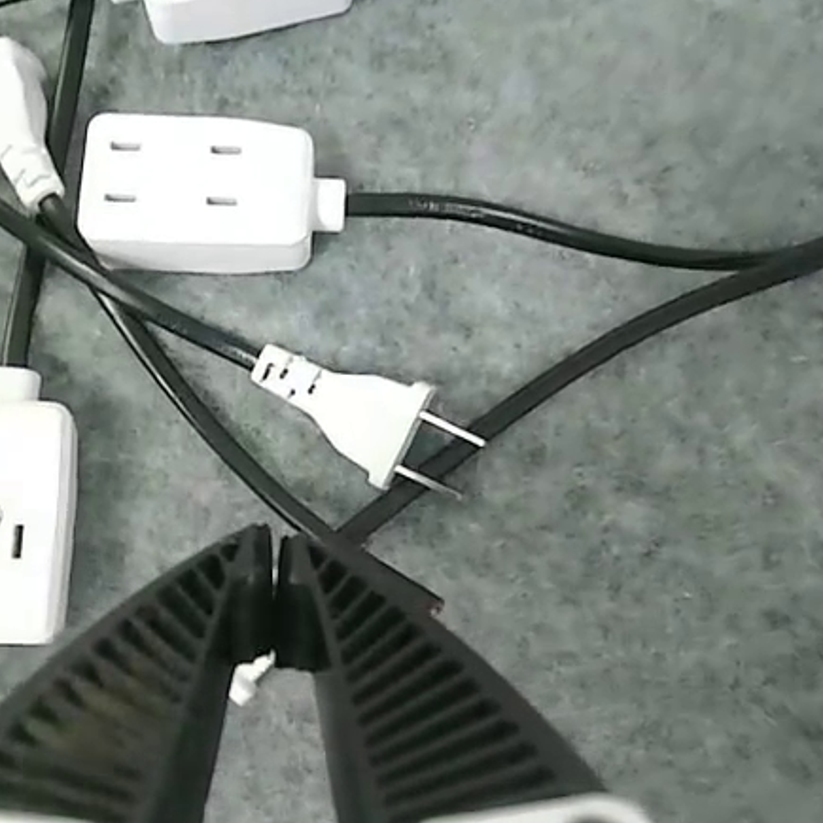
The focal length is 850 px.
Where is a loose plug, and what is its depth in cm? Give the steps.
Pixel: (364, 415)
Edge pixels: (335, 448), (395, 380)
Size in the image = sqrt((395 - 335)^2 + (448 - 380)^2) = 91 px
Real size: about 1.9 cm
Depth = focal length * real size / size in the image = 850 * 1.9 / 91 = 17.7 cm
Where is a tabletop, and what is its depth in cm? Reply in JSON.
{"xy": [704, 530], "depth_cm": 18.6}
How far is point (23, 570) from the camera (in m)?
0.169
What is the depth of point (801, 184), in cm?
19.9
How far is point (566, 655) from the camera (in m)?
0.182
